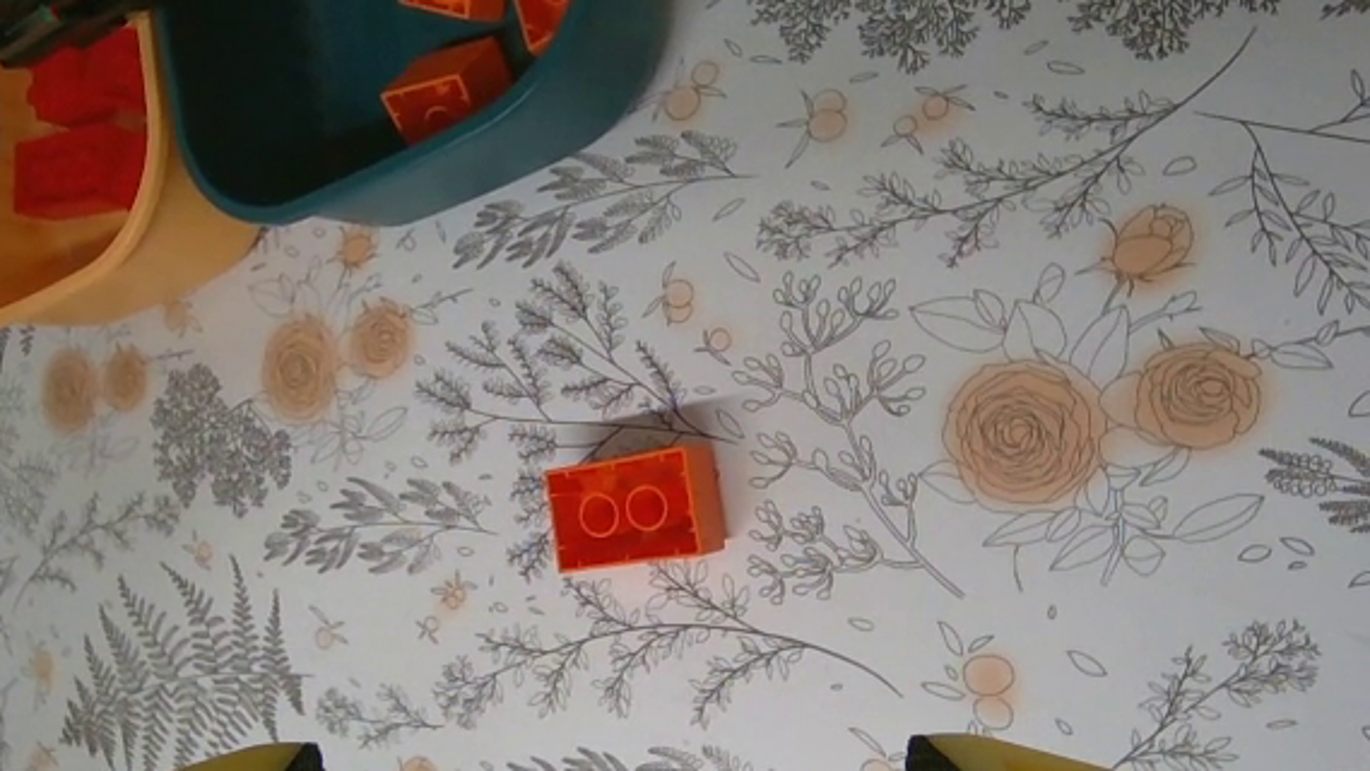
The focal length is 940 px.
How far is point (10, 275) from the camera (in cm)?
41.1
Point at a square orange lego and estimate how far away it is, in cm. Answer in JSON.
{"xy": [636, 509], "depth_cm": 27.6}
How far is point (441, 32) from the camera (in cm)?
33.5
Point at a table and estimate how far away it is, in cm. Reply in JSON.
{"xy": [1178, 644], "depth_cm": 23.1}
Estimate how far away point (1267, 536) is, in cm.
22.3
